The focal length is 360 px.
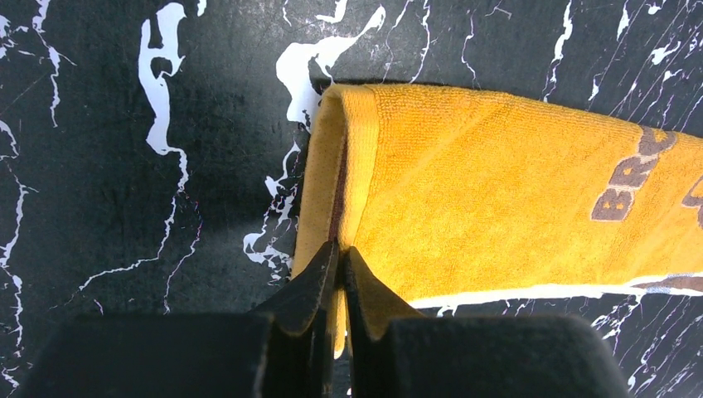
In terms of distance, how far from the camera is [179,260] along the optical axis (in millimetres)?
156

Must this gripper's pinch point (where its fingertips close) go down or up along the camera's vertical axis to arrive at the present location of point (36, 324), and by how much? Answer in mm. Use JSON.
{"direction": "down", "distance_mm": 32}

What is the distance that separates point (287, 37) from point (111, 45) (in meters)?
0.058

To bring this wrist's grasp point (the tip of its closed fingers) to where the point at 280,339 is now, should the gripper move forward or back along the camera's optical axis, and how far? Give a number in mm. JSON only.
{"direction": "back", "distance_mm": 106}

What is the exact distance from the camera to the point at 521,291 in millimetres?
241

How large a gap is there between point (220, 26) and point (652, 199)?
287 millimetres

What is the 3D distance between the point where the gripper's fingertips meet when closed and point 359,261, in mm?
32

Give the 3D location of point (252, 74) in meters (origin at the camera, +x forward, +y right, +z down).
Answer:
(0.133, -0.035, -0.048)

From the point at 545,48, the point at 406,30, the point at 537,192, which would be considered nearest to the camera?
the point at 406,30

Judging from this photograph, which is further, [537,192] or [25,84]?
[537,192]

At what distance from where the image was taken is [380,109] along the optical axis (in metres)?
0.140

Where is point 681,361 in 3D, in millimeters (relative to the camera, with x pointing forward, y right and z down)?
(453, 429, 203)

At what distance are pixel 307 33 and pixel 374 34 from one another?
27 millimetres

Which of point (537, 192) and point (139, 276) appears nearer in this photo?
point (139, 276)

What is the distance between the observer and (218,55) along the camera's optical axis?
127mm

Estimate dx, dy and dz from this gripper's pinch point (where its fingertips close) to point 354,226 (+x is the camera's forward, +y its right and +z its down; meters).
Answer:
(-0.002, 0.006, -0.009)

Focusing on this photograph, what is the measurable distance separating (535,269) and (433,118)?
142 millimetres

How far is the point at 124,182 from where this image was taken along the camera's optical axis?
0.441 feet

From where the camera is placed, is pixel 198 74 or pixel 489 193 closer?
pixel 198 74

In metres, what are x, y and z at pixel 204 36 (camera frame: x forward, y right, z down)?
(0.123, -0.048, -0.057)

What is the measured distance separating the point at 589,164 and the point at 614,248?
0.280 feet

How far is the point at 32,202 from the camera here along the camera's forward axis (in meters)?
0.127

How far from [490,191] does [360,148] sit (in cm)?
9.5

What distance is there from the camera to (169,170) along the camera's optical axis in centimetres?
13.8

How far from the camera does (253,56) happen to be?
13.1cm

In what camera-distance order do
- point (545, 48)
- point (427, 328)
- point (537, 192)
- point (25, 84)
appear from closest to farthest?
point (427, 328) < point (25, 84) < point (545, 48) < point (537, 192)

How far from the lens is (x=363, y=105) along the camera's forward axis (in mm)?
134
